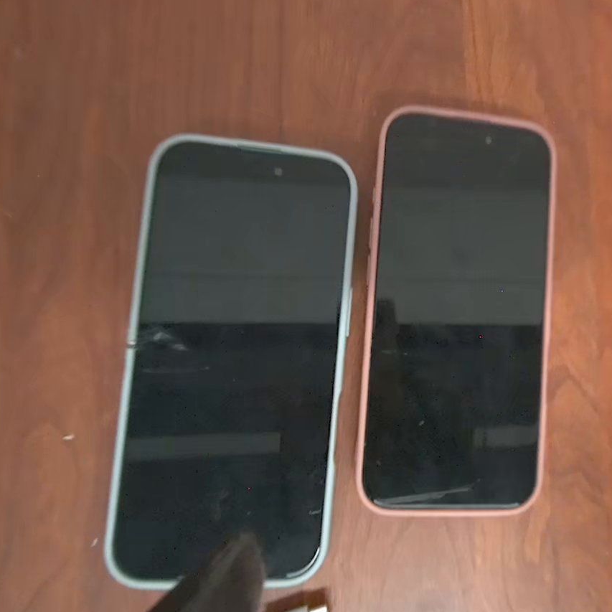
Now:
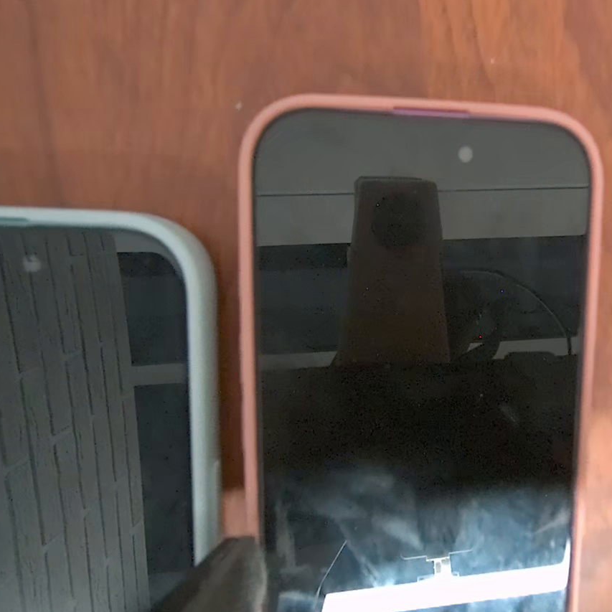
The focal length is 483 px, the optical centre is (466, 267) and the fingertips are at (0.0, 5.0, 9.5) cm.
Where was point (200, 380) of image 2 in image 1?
[351, 243]
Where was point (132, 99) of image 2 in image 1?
[323, 106]
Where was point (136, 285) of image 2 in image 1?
[326, 188]
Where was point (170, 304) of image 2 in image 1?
[341, 199]
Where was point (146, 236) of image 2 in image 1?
[334, 163]
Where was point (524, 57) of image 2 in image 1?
[516, 101]
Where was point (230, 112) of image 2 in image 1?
[370, 116]
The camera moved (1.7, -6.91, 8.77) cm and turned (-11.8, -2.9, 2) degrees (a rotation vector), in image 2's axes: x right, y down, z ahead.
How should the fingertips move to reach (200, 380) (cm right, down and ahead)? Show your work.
In image 1: (351, 243)
Lens distortion: small
Corrected for the turn = (351, 243) rotated by (11.8, 2.9, -2) degrees = (371, 145)
Shift in y = 145 - 380 = -235 px
Pixels from centre = 145 - 267 = -122 px
Depth = (focal length · move down - pixels from centre · move ahead) / shift = (483 · (-6.91) - (-122) · 8.77) / (-235) = (-3337.53 - (-1069.94)) / (-235) = -2267.59 / (-235) = 9.6 cm
Right of the camera ≈ -5.3 cm
Down from the camera ≈ 2.1 cm
From the fingertips = (right, down, depth) - fingertips = (-5.3, 2.1, 9.6) - (0.0, 5.0, 9.5) = (-5.3, -2.9, 0.1) cm
Between the fingers? no
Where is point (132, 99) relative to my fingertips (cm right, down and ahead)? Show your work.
In image 1: (323, 106)
Lens distortion: small
Corrected for the turn = (323, 106) rotated by (11.8, 2.9, -2) degrees = (329, -6)
Shift in x = 329 - 132 = 197 px
Pixels from centre = 329 - 466 = -137 px
Depth = (focal length · move right - pixels from centre · move ahead) / shift = (483 · 1.7 - (-137) · 8.77) / 197 = (821.1 - (-1201.49)) / 197 = 2022.59 / 197 = 10.3 cm
Right of the camera ≈ -7.1 cm
Down from the camera ≈ -3.4 cm
From the fingertips = (right, down, depth) - fingertips = (-7.1, -3.4, 10.3) - (0.0, 5.0, 9.5) = (-7.1, -8.4, 0.8) cm
Between the fingers? no
